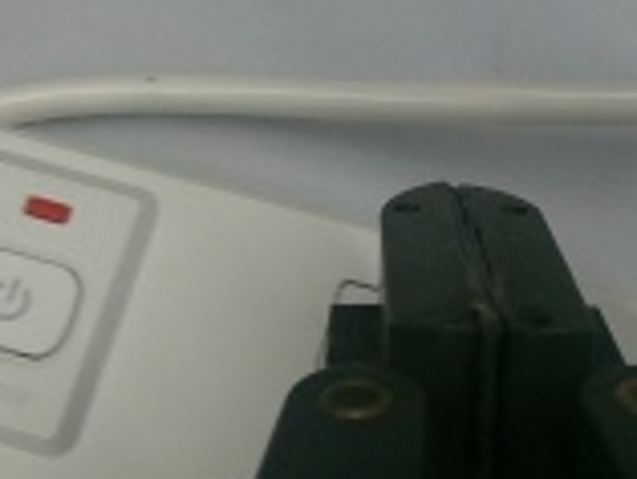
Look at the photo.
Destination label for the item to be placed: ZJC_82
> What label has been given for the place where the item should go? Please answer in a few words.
ZJC_82
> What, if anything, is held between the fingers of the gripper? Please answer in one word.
Nothing
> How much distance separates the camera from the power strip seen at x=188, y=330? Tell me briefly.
Roughly 0.126 metres.
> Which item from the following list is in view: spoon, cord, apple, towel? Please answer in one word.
Cord
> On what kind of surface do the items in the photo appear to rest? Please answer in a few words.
A plain, light grey surface
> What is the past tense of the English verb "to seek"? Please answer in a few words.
The past tense is "sought"
